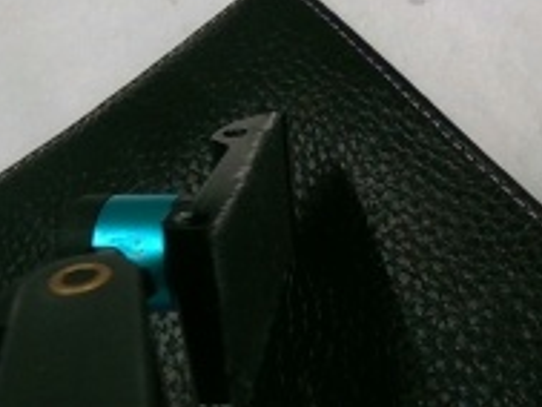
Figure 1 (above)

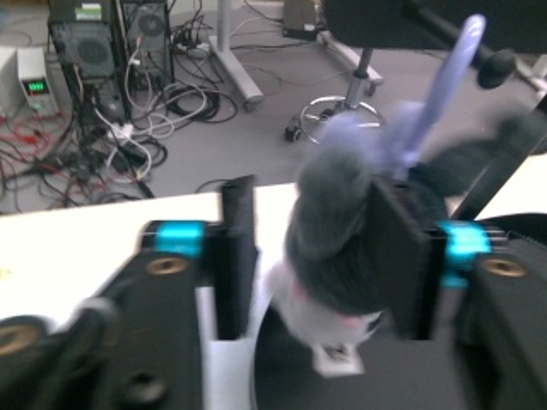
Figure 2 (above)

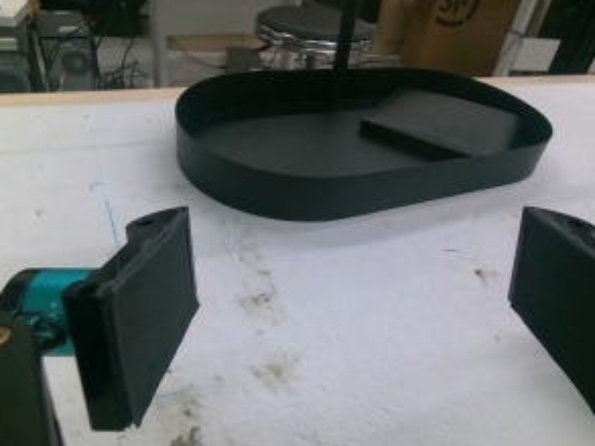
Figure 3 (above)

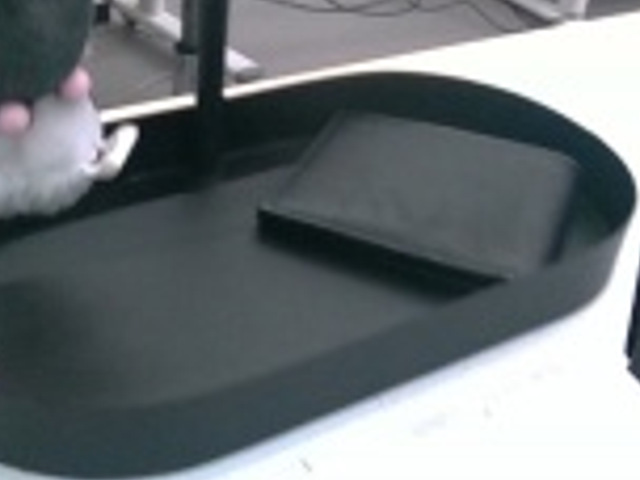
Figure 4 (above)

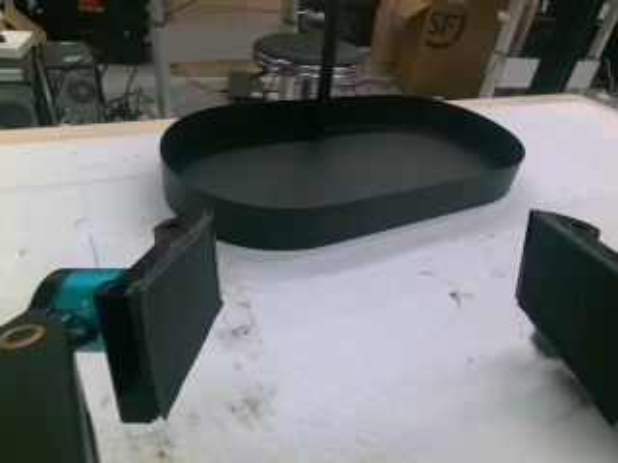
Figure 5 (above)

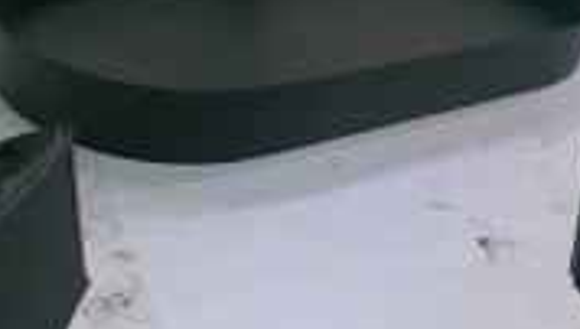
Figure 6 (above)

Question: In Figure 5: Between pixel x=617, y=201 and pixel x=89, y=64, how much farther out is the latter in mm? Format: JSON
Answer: {"value_mm": 1052}

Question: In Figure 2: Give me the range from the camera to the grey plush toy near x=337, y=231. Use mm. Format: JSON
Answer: {"value_mm": 109}

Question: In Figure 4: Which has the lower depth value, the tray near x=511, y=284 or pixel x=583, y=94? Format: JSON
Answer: {"value": "tray near x=511, y=284"}

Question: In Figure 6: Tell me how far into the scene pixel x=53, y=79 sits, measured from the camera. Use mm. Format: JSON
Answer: {"value_mm": 229}

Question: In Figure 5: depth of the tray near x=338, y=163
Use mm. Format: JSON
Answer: {"value_mm": 344}

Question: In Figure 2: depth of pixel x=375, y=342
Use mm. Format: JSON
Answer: {"value_mm": 229}

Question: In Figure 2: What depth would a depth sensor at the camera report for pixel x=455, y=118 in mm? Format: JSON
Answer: {"value_mm": 1620}

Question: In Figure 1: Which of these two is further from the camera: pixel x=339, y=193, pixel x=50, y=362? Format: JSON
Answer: {"value": "pixel x=339, y=193"}

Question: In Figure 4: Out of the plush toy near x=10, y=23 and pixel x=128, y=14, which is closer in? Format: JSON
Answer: {"value": "plush toy near x=10, y=23"}

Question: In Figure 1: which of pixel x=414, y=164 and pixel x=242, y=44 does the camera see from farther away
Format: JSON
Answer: {"value": "pixel x=242, y=44"}

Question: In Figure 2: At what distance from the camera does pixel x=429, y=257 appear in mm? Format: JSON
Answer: {"value_mm": 77}

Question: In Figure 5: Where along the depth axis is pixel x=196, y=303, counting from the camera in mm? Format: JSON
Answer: {"value_mm": 92}

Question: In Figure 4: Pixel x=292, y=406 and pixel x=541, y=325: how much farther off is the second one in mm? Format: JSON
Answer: {"value_mm": 63}

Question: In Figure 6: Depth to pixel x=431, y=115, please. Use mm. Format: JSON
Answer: {"value_mm": 290}

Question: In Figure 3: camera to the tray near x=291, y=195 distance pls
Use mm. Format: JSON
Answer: {"value_mm": 241}

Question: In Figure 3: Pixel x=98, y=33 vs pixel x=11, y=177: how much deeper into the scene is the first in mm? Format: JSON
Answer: {"value_mm": 2168}

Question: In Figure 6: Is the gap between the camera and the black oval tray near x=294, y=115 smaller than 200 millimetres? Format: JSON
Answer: {"value": false}

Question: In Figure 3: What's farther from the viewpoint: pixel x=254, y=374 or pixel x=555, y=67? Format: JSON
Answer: {"value": "pixel x=555, y=67"}

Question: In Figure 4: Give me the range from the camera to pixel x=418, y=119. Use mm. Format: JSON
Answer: {"value_mm": 446}

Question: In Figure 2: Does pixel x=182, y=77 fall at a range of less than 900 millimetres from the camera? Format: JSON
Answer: {"value": false}

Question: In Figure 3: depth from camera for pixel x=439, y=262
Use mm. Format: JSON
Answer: {"value_mm": 238}

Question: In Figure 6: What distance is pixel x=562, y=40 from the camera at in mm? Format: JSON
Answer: {"value_mm": 307}

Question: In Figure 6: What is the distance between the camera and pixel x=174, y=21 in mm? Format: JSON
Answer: {"value_mm": 317}

